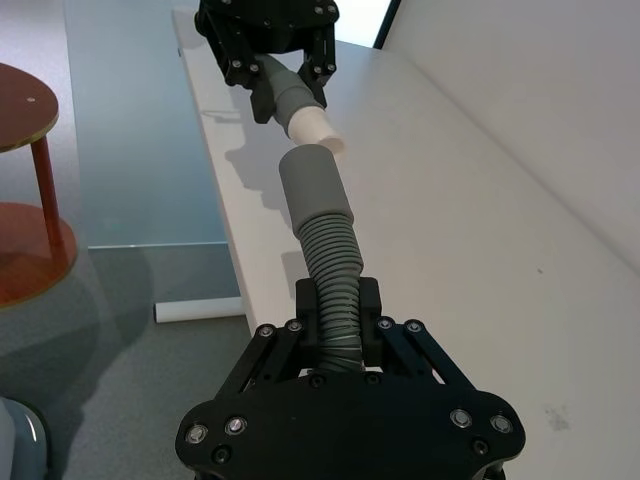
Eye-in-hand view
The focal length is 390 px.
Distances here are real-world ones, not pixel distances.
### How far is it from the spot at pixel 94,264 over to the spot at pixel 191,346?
400 mm.

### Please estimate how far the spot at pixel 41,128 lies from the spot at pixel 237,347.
710 mm.

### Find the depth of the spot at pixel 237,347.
1117 mm.

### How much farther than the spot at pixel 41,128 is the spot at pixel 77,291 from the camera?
287 mm.

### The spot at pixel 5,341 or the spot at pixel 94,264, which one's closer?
The spot at pixel 5,341.

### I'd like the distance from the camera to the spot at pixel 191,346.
1079 mm.

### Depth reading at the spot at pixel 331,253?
171 mm.

